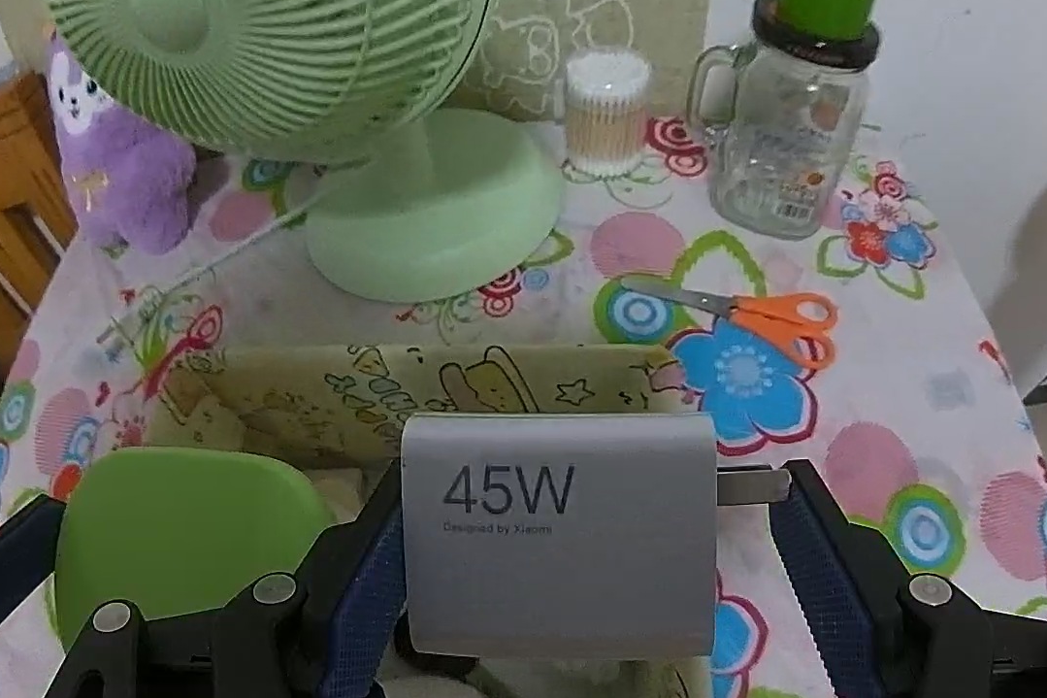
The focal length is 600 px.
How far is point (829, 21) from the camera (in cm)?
25.5
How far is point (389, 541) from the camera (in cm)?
9.0
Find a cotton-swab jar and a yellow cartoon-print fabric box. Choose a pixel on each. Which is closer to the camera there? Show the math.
Cotton-swab jar: pixel (605, 83), depth ≈ 34.5 cm
Yellow cartoon-print fabric box: pixel (308, 407), depth ≈ 21.3 cm
Comparison: 21.3 < 34.5
Closer to the camera: yellow cartoon-print fabric box
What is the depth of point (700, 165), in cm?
40.9
